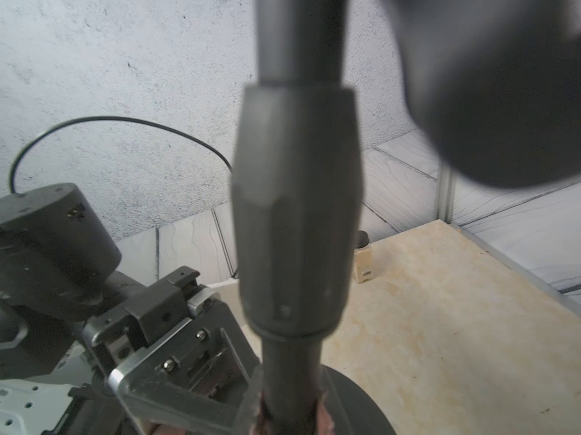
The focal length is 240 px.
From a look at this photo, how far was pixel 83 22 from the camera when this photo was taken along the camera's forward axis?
0.376 metres

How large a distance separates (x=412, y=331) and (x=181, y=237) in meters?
0.502

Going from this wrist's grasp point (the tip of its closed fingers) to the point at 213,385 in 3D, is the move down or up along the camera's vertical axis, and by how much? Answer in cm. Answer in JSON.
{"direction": "down", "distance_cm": 4.0}

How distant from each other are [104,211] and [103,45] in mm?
271

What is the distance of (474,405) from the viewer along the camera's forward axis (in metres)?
0.322

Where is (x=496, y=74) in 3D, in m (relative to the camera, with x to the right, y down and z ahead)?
(0.027, -0.018, 0.033)

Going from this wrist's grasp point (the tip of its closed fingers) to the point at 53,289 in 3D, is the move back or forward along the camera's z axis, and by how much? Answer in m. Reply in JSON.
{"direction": "forward", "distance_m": 0.056}

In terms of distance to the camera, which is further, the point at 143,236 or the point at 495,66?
the point at 143,236

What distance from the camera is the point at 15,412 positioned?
0.871 feet

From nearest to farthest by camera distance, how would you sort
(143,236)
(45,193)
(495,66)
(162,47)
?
(495,66)
(45,193)
(162,47)
(143,236)

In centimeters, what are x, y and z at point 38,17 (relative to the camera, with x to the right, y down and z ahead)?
(-35.7, -26.4, 36.5)

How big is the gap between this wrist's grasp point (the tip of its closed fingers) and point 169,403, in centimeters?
6.7

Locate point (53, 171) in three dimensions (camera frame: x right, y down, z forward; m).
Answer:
(-0.427, -0.077, 0.446)

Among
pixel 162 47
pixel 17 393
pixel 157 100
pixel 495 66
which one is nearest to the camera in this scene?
pixel 495 66

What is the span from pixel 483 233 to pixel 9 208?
2.436ft

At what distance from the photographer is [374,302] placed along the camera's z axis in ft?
1.625

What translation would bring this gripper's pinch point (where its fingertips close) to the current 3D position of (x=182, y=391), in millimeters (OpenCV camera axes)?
(-54, 24, 24)

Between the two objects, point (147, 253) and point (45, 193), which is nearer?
point (45, 193)

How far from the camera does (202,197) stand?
52.3 centimetres

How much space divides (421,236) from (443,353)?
297 mm

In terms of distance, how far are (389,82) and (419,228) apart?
346 millimetres

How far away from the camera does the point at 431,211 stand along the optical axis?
0.671 m

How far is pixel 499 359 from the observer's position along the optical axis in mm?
359

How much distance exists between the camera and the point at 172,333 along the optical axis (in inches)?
5.45

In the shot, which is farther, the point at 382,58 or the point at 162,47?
the point at 382,58

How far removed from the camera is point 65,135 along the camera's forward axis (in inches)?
16.83

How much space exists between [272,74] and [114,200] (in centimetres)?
56.6
